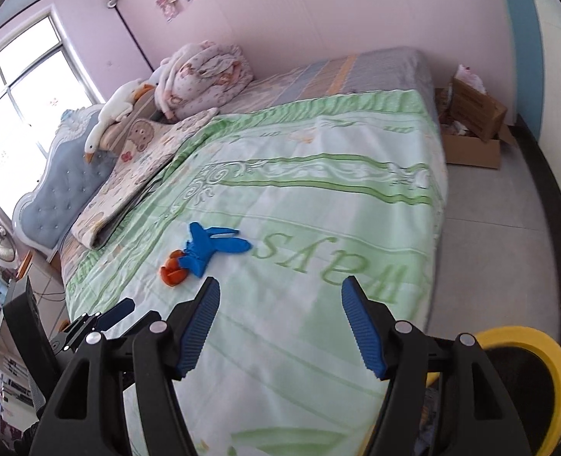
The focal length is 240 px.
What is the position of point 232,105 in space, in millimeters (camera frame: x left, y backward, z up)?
(277, -1214, 702)

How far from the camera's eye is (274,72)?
1.450 meters

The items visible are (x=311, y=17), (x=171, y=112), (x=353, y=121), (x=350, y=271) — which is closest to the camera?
(x=350, y=271)

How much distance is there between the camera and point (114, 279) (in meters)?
0.496

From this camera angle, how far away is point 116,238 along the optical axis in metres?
0.667

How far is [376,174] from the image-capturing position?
371 mm

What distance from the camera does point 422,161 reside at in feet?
1.142

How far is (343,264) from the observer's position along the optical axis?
0.958 feet

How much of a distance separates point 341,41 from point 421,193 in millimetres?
1323

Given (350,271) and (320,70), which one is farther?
(320,70)

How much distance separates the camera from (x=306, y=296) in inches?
11.01

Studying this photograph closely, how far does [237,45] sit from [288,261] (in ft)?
5.785

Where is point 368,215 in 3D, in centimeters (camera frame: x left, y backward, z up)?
(-12.8, -32.6, 1.8)

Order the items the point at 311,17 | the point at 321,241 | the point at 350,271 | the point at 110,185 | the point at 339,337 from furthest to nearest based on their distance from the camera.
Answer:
the point at 110,185 > the point at 311,17 > the point at 321,241 > the point at 350,271 > the point at 339,337

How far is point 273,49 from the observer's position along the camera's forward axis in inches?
50.88

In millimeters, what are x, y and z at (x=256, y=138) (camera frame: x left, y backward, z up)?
(71, -666, 265)

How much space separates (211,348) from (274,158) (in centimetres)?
42.6

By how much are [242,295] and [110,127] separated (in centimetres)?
181.1

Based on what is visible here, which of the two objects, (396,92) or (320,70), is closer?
(396,92)

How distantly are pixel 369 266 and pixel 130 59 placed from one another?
2.757 metres

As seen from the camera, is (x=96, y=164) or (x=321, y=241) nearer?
(x=321, y=241)

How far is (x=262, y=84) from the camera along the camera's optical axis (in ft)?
4.301

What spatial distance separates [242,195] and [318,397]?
400 mm
